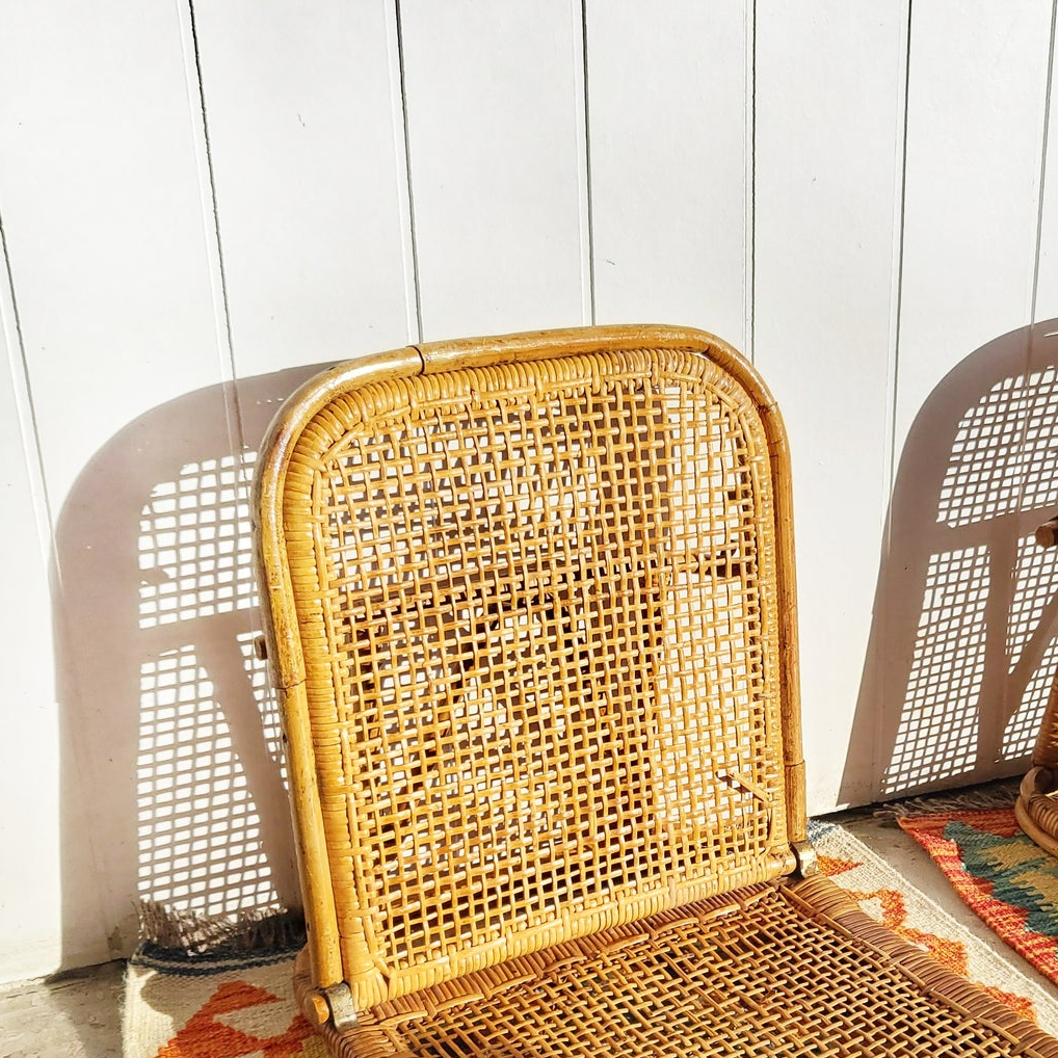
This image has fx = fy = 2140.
Grasp planning: width of the woven cane backrest at pixel (529, 642), in m?
=> ~0.39 m
Find the depth of the woven cane backrest at pixel (529, 642). Measure in m.
=> ~1.59 m
